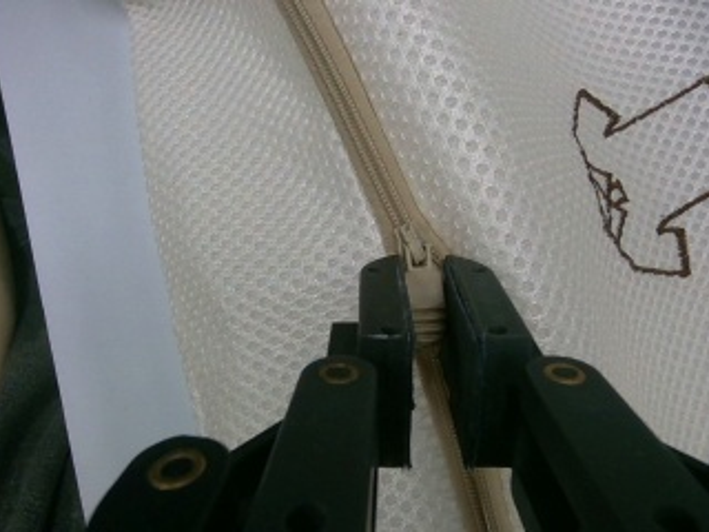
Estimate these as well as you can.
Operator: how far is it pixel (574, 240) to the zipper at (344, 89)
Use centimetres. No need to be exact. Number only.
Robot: 6
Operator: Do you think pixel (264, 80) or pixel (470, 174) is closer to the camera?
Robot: pixel (470, 174)
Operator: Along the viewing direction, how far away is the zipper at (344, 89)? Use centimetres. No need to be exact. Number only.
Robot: 10
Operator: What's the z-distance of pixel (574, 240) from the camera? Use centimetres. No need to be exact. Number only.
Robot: 11
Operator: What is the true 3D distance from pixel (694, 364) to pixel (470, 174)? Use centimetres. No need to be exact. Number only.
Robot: 9
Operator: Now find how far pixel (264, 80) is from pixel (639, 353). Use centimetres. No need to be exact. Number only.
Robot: 12
